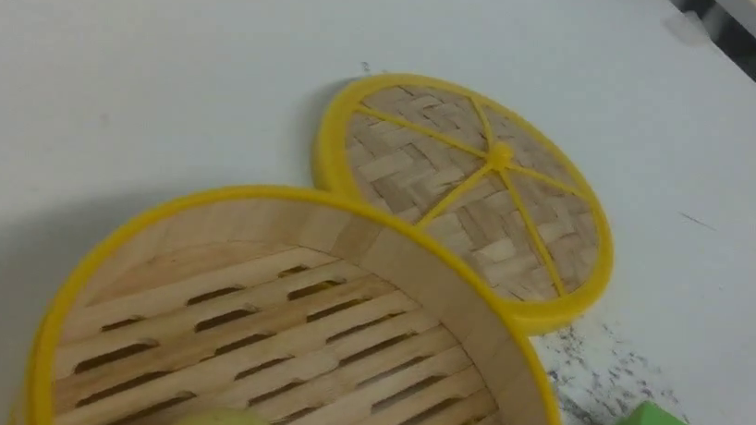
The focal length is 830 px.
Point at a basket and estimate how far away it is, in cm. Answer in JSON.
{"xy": [265, 299], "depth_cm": 40.4}
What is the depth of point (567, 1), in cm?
88.7
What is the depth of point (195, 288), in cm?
39.0
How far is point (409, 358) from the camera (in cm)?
41.6
